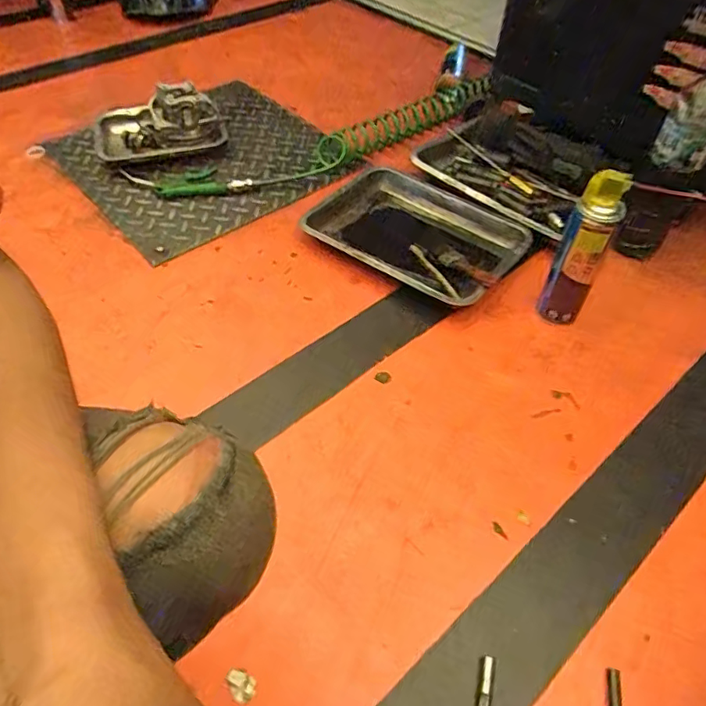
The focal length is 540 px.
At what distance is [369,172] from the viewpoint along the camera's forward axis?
1.080 m

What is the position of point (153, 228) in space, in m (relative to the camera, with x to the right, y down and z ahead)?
(-0.377, -0.235, 1.015)

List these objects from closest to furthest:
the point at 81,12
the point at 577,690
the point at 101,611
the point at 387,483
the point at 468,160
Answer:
the point at 101,611 → the point at 577,690 → the point at 387,483 → the point at 468,160 → the point at 81,12

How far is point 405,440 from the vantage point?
725 mm

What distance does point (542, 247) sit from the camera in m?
0.959

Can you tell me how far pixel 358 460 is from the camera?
69.5 cm

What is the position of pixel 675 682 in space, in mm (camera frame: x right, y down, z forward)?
(330, 337, 550)

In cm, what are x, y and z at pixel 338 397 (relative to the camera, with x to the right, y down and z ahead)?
(-2.0, 6.2, 75.5)

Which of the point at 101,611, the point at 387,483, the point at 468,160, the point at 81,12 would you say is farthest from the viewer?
the point at 81,12

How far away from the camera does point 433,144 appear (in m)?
1.201

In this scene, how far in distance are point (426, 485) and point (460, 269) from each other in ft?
1.275

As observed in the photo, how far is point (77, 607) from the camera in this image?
161mm

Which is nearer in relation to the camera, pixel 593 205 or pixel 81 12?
pixel 593 205

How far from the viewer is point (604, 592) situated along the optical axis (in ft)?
1.945

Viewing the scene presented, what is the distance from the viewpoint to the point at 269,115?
1.315 m

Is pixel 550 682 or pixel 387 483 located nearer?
pixel 550 682

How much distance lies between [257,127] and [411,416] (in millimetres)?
847

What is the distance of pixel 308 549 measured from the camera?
609 mm

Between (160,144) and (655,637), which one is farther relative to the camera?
(160,144)

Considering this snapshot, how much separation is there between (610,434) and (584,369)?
117mm

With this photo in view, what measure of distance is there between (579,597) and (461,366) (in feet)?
1.121

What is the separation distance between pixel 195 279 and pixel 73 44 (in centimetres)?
132.1

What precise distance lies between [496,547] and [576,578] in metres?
0.093
